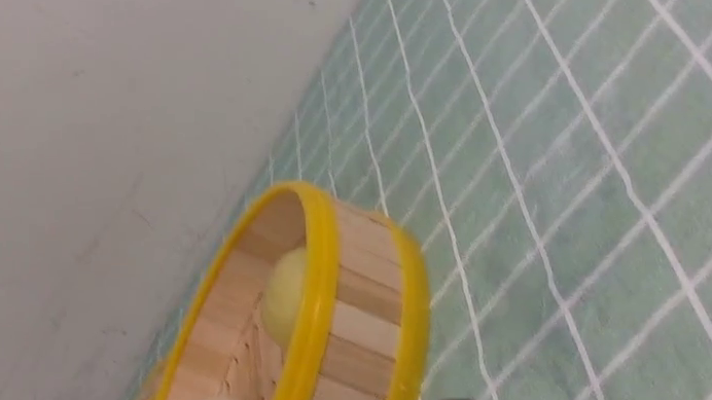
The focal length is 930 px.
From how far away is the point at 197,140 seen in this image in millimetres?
858

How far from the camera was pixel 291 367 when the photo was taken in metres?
0.423

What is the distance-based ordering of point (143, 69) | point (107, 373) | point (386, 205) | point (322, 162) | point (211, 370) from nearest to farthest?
point (386, 205) < point (211, 370) < point (322, 162) < point (143, 69) < point (107, 373)

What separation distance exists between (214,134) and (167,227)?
11.3 cm

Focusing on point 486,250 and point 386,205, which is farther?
point 386,205

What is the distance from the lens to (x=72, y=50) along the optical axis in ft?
2.589

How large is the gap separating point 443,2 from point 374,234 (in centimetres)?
20.0

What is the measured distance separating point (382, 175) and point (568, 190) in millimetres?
215

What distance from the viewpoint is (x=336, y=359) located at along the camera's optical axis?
0.431 meters

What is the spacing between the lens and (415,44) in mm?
640

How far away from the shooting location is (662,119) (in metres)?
0.359

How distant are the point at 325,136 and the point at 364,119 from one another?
0.254ft

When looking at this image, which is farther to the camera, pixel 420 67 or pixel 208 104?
pixel 208 104

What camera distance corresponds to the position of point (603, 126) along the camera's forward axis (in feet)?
1.289

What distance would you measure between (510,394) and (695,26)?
0.159 meters

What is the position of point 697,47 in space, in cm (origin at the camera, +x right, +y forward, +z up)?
(12.6, 35.7, 5.6)

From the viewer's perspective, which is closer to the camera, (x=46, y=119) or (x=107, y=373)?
(x=46, y=119)

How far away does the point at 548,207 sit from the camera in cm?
40.8

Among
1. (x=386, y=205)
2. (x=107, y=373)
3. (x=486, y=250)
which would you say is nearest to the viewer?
(x=486, y=250)

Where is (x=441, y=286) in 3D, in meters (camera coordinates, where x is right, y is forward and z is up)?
(0.043, 0.470, -0.044)

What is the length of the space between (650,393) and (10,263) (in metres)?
0.724

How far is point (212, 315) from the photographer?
0.630 m

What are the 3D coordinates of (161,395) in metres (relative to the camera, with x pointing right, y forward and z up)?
(-0.130, 0.614, -0.131)
